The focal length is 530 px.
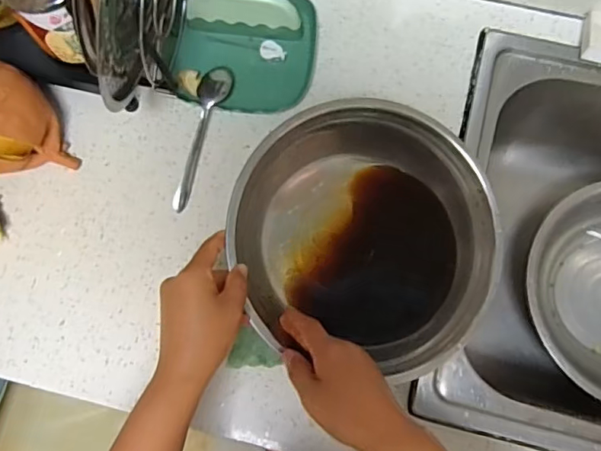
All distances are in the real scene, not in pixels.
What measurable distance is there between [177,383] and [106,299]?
0.211m

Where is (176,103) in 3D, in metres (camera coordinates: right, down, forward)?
(-0.139, -0.137, 0.592)

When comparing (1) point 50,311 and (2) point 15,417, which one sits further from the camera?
(2) point 15,417

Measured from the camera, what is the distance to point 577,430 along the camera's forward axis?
510 mm

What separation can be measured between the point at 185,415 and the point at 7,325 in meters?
0.278

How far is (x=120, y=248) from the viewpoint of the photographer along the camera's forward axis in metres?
0.560

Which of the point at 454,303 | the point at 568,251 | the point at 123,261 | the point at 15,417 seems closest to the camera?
the point at 454,303

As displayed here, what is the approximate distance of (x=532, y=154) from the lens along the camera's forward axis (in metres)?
0.750

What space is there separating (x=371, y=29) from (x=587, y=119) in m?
0.305

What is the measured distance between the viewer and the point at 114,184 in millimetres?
576

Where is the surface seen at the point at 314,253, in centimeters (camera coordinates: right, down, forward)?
(1.5, 2.8, 54.1)

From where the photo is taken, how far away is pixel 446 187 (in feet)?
1.708

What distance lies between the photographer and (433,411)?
1.688 ft

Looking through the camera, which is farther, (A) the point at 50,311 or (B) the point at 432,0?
(B) the point at 432,0

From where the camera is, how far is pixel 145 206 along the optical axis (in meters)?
0.569

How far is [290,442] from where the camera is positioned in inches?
20.38

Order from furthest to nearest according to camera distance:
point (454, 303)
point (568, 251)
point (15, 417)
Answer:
point (15, 417) > point (568, 251) > point (454, 303)

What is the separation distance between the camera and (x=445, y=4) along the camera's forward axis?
24.08 inches

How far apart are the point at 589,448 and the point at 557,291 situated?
240mm

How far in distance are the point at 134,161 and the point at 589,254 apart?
597 millimetres

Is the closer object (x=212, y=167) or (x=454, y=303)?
(x=454, y=303)

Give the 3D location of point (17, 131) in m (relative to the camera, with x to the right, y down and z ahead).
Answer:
(-0.275, -0.091, 0.515)

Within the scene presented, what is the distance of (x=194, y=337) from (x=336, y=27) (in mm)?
400
